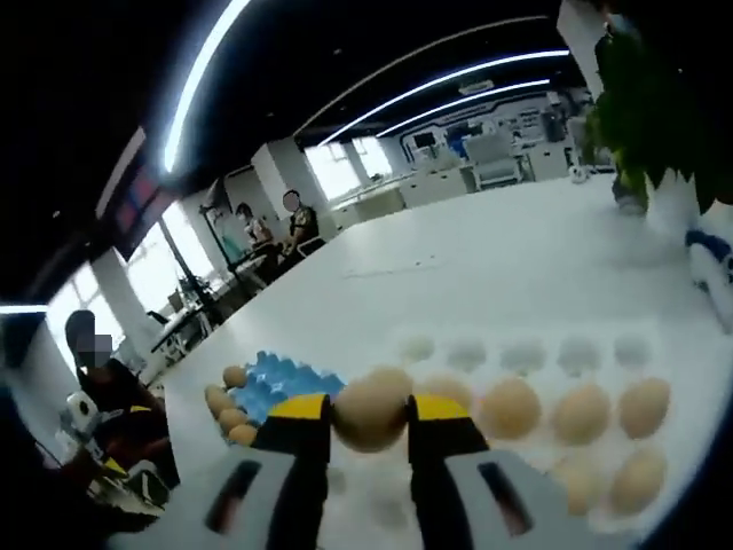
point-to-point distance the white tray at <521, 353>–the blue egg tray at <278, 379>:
28.3 centimetres
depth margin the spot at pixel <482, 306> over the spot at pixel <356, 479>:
16.9 centimetres
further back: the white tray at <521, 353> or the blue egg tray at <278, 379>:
the blue egg tray
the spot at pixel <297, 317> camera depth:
53.6 centimetres
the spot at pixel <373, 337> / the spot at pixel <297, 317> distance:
25.2 centimetres
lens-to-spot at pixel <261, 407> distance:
23.8 centimetres
